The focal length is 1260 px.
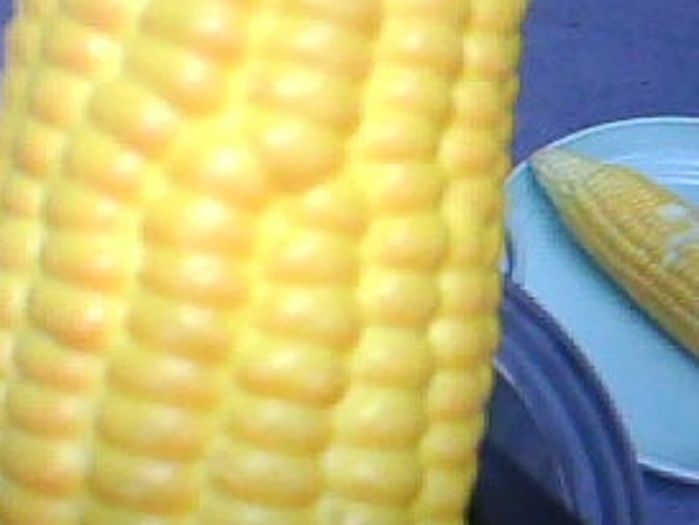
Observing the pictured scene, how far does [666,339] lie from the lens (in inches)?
22.74

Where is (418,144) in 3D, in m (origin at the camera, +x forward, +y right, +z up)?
(0.095, 0.005, 0.009)

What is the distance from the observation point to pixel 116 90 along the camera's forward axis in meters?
0.091

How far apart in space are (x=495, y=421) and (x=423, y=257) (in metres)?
0.311

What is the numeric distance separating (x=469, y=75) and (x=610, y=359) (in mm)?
488

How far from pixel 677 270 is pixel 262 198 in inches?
18.47

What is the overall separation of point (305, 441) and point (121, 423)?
0.044ft

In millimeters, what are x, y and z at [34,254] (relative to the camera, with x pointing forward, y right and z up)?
(93, -24, 1)

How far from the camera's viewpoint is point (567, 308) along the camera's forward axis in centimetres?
59.0

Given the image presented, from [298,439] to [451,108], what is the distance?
28mm

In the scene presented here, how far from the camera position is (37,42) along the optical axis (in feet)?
0.316

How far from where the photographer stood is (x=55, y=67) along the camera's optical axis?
94mm

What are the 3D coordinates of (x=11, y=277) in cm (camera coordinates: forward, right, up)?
(9.5, -2.6, -0.1)

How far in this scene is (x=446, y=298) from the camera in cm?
9.8

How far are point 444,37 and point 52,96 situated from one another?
30 mm

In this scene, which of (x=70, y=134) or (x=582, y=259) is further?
(x=582, y=259)

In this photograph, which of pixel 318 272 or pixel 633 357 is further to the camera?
pixel 633 357

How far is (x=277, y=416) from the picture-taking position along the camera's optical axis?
92 millimetres

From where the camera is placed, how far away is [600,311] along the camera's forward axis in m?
0.590

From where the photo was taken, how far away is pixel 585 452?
0.415m
